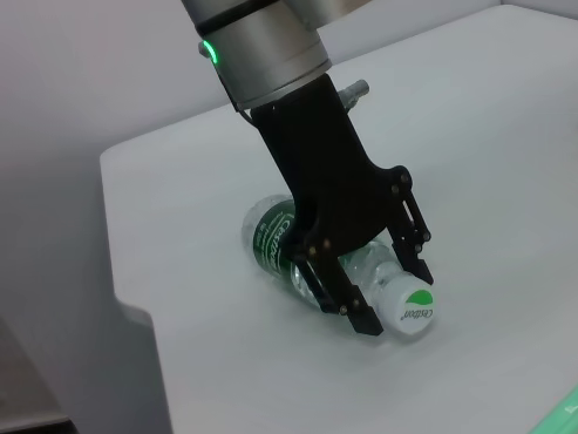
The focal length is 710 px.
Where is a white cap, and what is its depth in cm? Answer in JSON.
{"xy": [405, 311], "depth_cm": 41.7}
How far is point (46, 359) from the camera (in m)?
1.01
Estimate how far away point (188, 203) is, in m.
0.70
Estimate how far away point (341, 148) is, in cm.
38.9
